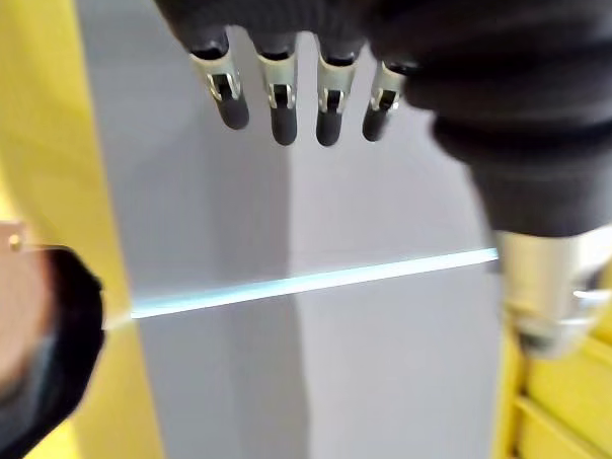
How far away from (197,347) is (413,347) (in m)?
0.512

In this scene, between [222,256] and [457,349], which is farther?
[457,349]

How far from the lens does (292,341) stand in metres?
0.700

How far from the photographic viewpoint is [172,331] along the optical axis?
64.4cm

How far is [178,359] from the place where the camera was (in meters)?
0.651

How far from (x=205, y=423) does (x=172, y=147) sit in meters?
0.583

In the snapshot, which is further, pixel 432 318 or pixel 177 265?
pixel 432 318

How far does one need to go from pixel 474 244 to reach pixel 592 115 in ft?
2.505

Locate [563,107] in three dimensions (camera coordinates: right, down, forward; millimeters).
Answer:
(66, -31, 83)

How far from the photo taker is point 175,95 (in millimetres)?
604

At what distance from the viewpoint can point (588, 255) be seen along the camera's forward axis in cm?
15.5

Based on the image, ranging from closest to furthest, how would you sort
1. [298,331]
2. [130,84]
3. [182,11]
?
1. [182,11]
2. [130,84]
3. [298,331]

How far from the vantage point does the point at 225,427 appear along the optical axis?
68.8cm

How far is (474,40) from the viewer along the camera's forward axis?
2.81 inches

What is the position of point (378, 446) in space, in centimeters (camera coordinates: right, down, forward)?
(18.6, 55.8, 78.5)

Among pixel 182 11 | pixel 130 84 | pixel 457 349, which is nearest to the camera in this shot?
pixel 182 11

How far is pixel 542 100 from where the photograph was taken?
0.269ft

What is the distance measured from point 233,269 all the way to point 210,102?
1.057ft

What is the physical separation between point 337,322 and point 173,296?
14.18 inches

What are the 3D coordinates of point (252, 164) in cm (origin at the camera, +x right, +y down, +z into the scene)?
(-10.5, -12.7, 63.7)

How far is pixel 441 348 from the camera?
0.787 metres

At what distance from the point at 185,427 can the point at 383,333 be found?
0.487m
